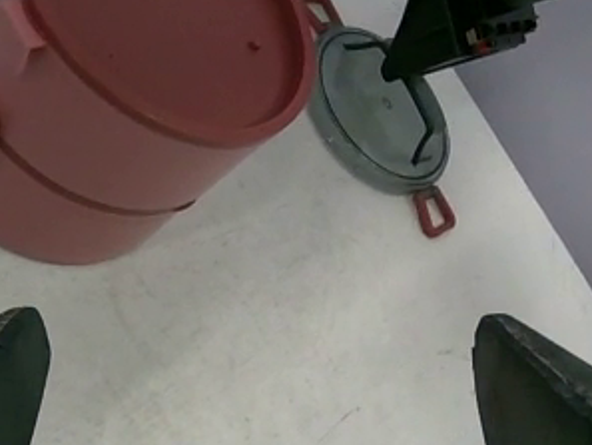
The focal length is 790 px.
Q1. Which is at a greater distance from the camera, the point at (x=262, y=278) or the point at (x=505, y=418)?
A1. point at (x=262, y=278)

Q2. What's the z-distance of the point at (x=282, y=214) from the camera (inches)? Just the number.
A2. 20.3

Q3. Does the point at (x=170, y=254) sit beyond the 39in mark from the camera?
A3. No.

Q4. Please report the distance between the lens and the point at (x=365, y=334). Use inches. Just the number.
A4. 20.4

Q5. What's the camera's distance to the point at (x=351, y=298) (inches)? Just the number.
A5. 20.6

